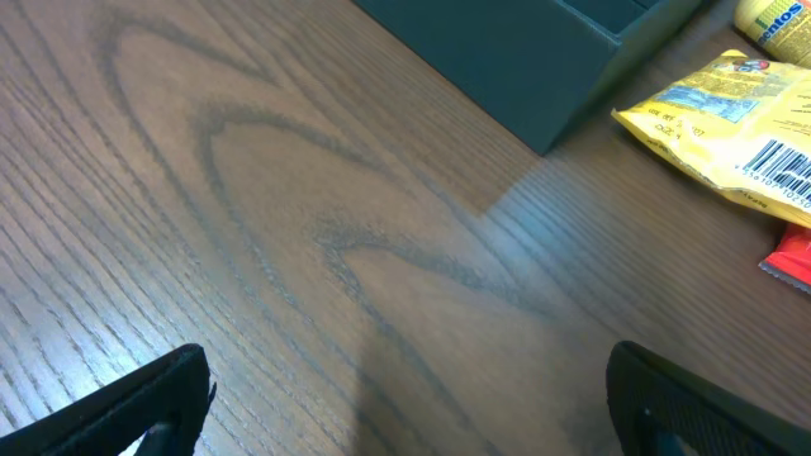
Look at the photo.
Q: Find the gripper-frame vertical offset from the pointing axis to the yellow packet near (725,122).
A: Up by 3.3 centimeters
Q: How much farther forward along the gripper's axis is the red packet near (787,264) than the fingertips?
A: 11.0 centimeters
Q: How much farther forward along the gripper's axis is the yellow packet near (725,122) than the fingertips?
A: 14.3 centimeters
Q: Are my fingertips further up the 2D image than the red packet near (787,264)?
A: No
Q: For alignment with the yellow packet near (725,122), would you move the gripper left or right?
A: Right
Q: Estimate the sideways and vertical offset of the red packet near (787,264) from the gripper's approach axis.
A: Right by 19.6 centimeters, down by 3.3 centimeters
